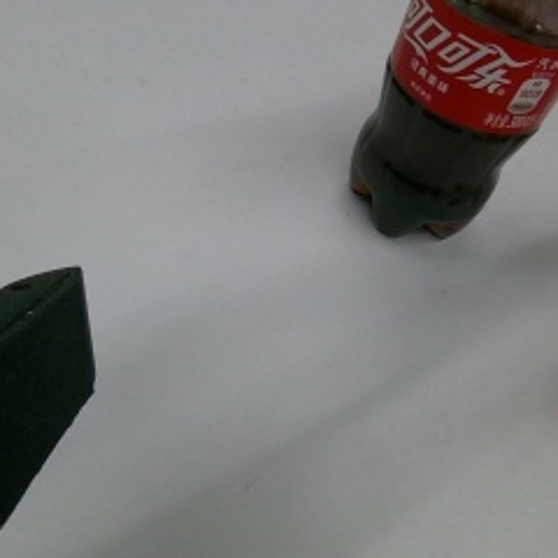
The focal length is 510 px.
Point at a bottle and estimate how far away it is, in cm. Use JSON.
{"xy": [489, 54], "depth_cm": 15.4}
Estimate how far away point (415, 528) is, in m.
0.159
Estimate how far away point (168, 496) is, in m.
0.150
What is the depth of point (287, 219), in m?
0.221
